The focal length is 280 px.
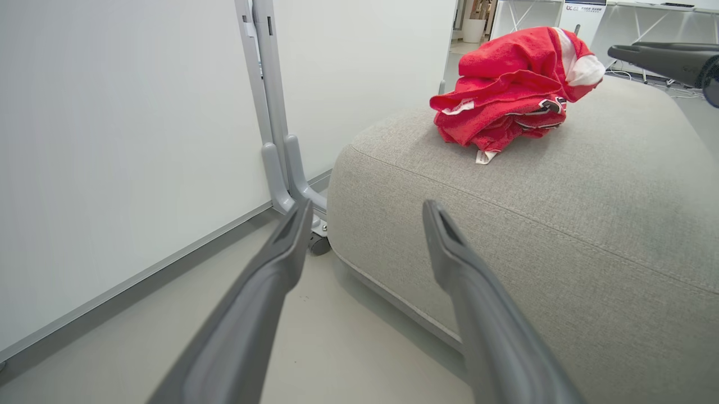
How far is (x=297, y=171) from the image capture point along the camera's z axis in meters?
0.74

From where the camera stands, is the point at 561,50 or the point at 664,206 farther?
the point at 561,50

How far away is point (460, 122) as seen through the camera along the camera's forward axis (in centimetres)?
35.8

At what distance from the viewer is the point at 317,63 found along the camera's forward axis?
2.248ft

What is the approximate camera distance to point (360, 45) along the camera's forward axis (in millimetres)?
784

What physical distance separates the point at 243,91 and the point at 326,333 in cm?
50.9

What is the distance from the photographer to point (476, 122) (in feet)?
1.10

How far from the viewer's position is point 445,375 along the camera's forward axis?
45.6 cm

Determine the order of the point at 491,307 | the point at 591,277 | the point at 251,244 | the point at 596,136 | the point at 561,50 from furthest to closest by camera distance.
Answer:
the point at 251,244, the point at 596,136, the point at 561,50, the point at 591,277, the point at 491,307

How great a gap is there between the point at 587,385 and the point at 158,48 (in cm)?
73.7

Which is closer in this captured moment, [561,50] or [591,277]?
[591,277]

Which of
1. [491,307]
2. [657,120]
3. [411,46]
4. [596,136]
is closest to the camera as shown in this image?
[491,307]

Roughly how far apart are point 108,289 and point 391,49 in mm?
961

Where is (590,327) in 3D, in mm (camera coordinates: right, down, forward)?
(232, 134, 267)

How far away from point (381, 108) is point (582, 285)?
2.710 ft

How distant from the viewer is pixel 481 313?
0.216 feet

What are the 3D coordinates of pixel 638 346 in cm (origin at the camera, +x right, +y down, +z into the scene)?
(26.6, 14.4, 24.6)

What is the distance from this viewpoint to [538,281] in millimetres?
288

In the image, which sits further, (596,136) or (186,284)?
(186,284)

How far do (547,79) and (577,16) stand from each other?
3.23 meters

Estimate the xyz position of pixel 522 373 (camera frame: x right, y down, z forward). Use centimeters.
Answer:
(3.1, 3.5, 5.2)

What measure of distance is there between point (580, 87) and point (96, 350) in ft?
2.85

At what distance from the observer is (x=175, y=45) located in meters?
0.44
